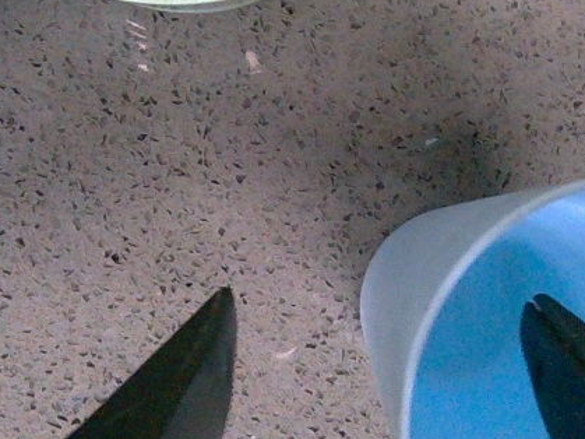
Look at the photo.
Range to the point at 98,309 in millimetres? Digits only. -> 161
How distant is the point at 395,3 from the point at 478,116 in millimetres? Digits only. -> 43
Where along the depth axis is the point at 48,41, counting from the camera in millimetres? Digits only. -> 157
